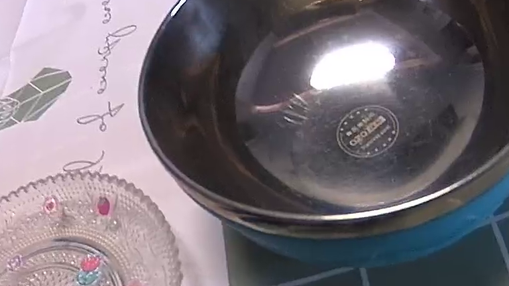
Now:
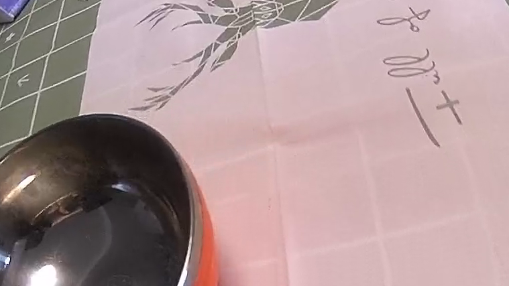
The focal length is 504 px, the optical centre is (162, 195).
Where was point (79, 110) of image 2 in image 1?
out of view
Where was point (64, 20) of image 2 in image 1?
out of view
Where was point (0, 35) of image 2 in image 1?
out of view
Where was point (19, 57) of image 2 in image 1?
out of view
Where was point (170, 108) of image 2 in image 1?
out of view
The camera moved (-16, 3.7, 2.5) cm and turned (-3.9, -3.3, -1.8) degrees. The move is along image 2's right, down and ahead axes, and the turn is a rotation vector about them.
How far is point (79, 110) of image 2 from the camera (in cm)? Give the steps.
Same point in image 1: out of view, so can't triangulate
Estimated depth ≈ 37.2 cm
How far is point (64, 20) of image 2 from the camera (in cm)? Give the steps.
Same point in image 1: out of view, so can't triangulate
Estimated depth ≈ 46.0 cm
